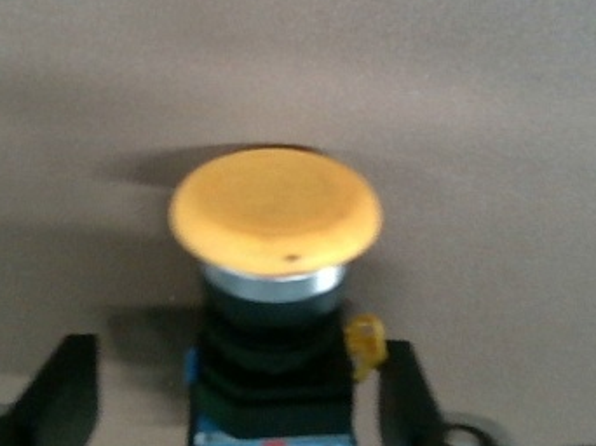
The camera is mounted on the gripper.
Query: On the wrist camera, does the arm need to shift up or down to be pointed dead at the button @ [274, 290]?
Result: up
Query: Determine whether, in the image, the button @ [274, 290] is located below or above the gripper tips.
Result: above
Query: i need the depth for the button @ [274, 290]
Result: 113 millimetres
